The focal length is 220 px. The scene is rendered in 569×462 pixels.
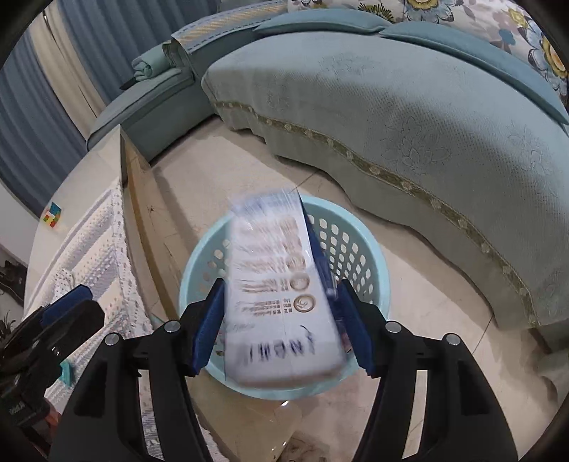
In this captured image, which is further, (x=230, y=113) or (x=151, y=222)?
(x=230, y=113)

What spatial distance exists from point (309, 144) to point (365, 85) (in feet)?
1.018

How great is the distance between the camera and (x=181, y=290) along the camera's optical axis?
0.900ft

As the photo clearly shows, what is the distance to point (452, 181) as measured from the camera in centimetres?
32.8

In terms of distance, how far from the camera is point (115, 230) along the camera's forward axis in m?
0.283

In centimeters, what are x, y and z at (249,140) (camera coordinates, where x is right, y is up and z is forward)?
(-16.6, 43.1, 98.3)

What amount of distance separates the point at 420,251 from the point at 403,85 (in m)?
0.444

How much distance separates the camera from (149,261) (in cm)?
31.9

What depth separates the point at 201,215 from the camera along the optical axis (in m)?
0.807

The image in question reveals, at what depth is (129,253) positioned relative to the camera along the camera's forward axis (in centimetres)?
25.3

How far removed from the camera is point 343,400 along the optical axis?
0.396 meters

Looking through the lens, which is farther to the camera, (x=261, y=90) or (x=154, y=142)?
(x=154, y=142)

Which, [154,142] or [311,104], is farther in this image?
[154,142]

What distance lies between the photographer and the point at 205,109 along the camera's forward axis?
1.122 m

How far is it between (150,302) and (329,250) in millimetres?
289

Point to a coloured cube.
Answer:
[52, 215]

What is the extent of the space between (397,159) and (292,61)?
0.378 metres

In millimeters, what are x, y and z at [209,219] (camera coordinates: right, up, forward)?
(-279, 43, 786)
